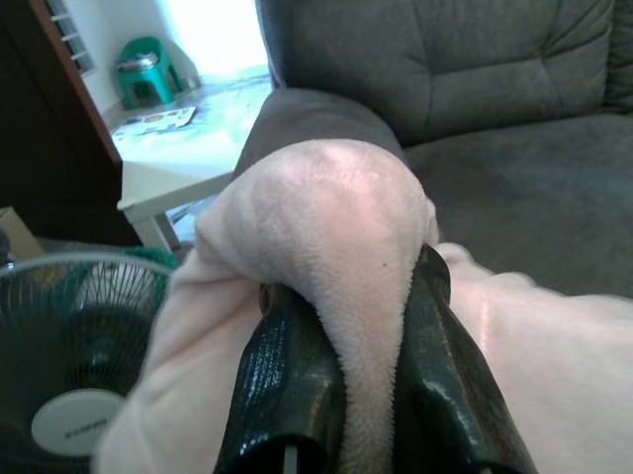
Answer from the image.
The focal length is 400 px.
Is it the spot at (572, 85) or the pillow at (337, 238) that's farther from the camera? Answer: The spot at (572, 85) is further away.
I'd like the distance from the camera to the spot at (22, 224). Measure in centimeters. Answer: It's about 91 cm away.
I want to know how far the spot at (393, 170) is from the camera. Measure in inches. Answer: It's 3 in away.
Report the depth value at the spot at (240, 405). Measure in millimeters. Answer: Around 55 mm.
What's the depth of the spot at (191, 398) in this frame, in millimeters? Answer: Roughly 114 mm from the viewpoint.
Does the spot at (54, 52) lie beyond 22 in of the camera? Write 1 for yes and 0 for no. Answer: 1
